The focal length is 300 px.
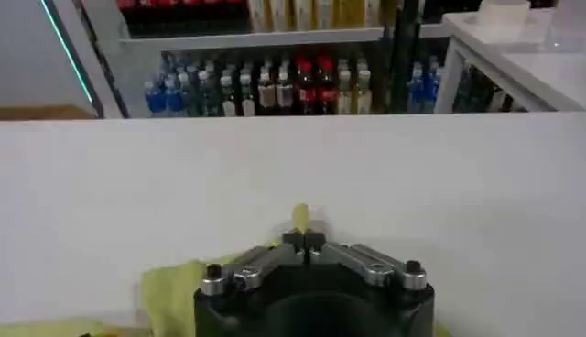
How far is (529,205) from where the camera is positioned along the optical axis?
241 mm

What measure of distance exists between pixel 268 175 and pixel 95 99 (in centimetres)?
201.2

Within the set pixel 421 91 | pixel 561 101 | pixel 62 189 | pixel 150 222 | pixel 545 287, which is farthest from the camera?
pixel 421 91

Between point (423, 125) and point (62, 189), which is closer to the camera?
point (62, 189)

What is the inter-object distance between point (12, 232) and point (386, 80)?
1020 millimetres

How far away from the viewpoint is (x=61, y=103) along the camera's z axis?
1.863 metres

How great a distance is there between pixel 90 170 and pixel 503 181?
1.320 feet

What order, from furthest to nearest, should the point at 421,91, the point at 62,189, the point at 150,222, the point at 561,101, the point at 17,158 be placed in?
the point at 421,91 > the point at 561,101 > the point at 17,158 > the point at 62,189 > the point at 150,222

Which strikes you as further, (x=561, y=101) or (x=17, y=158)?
(x=561, y=101)

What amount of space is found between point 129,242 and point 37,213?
106 mm

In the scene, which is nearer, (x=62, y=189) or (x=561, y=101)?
(x=62, y=189)

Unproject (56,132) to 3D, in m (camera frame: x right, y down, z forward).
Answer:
(-0.311, -0.054, 0.389)

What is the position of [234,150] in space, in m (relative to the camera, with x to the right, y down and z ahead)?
(-0.067, -0.026, 0.331)

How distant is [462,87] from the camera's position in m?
1.040

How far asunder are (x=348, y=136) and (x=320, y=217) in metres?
0.126

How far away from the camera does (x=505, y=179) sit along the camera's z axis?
0.268 meters

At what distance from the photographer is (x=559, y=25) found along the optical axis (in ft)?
1.704

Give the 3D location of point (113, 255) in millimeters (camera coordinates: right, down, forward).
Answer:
(-136, 61, 224)

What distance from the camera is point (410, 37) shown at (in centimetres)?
89.6

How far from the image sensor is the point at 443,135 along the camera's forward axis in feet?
1.078

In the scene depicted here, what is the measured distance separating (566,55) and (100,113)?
2.191 metres

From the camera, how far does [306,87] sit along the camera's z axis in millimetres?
1082

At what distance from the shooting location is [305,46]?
115.3 centimetres
